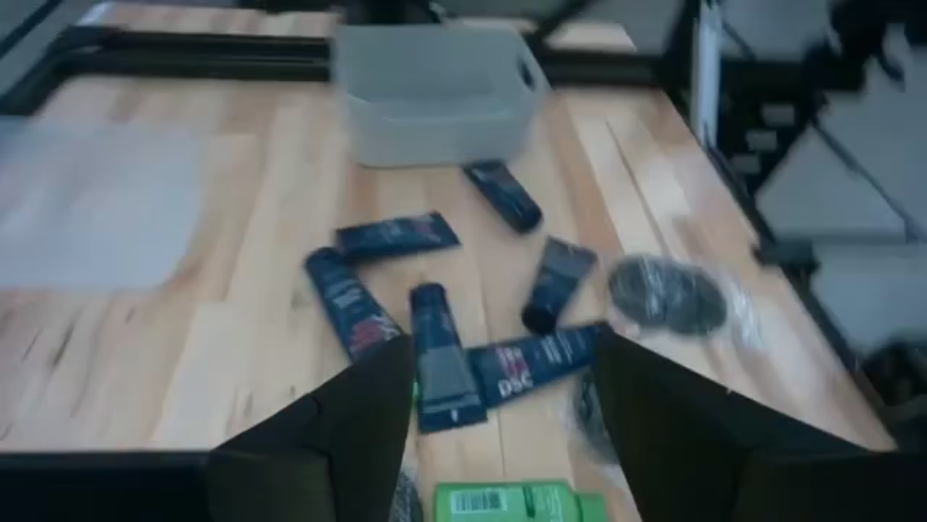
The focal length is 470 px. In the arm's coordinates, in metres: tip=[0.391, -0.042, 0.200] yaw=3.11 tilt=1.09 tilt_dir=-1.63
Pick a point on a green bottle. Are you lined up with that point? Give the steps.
Green bottle: at (500, 502)
Going straight down, the gripper lands: below the picture
Error right in the picture ≈ 0.017 m
Error up in the picture ≈ 0.017 m
Picture right, in the arm's axes = (cos(yaw), sin(yaw)) = (cos(3.11), sin(3.11)) = (-1.000, 0.032)
Picture up, in the arm's axes = (-sin(yaw), cos(yaw)) = (-0.032, -1.000)
Move = error right × picture right + error up × picture up = 0.017 × (-1.000, 0.032) + 0.017 × (-0.032, -1.000) = (-0.018, -0.016) m
Target = tip + move = (0.391, -0.042) + (-0.018, -0.016) = (0.373, -0.058) m
Length of the move = √((-0.018)² + (-0.016)²) = 0.024 m
Lined up (within 0.02 m)? 0.024 ≥ 0.02, so no
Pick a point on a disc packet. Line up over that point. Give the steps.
Disc packet: at (667, 290)
Going straight down, the gripper lands: below the picture
Error right in the picture ≈ 0.164 m
Error up in the picture ≈ 0.184 m
Picture right, in the arm's axes = (cos(yaw), sin(yaw)) = (cos(3.11), sin(3.11)) = (-1.000, 0.032)
Picture up, in the arm's axes = (-sin(yaw), cos(yaw)) = (-0.032, -1.000)
Move = error right × picture right + error up × picture up = 0.164 × (-1.000, 0.032) + 0.184 × (-0.032, -1.000) = (-0.170, -0.179) m
Target = tip + move = (0.391, -0.042) + (-0.170, -0.179) = (0.221, -0.221) m
Length of the move = √((-0.170)² + (-0.179)²) = 0.247 m
Lined up before moving (within 0.02 m)? 0.247 ≥ 0.02, so no
